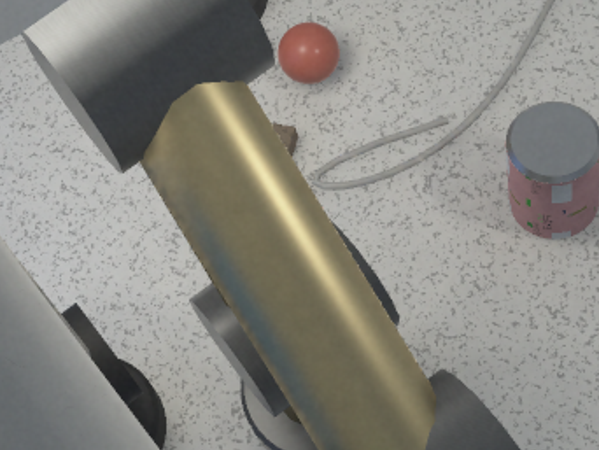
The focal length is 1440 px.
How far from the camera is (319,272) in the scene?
834mm

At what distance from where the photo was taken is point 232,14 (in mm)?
804

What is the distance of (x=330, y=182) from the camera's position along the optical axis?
127.8cm

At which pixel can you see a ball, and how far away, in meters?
[309, 53], 1.287 meters

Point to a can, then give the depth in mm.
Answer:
(554, 168), 1136 mm

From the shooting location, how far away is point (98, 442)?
1.706 ft

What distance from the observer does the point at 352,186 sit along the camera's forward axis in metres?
1.275

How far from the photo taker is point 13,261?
57.4 centimetres

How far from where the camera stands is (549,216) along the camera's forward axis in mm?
1188
